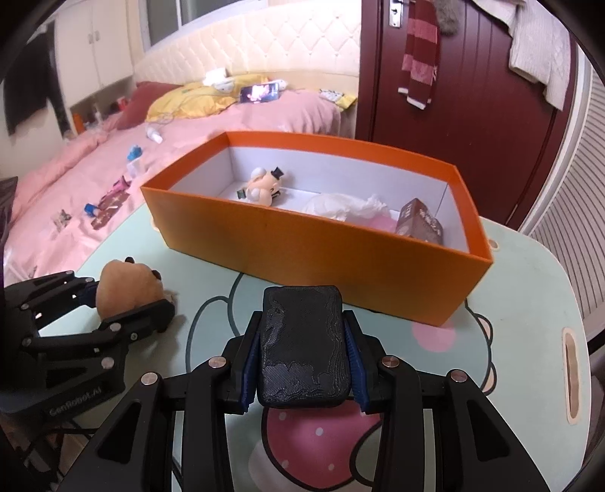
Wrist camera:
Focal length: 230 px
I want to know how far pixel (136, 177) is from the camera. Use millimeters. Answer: around 415 millimeters
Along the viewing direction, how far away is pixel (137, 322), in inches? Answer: around 4.3 inches
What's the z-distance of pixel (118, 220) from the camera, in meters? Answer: around 0.313 meters
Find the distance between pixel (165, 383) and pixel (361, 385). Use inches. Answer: around 2.8 inches
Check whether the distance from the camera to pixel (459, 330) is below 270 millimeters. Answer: yes
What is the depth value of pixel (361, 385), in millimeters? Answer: around 70 millimeters
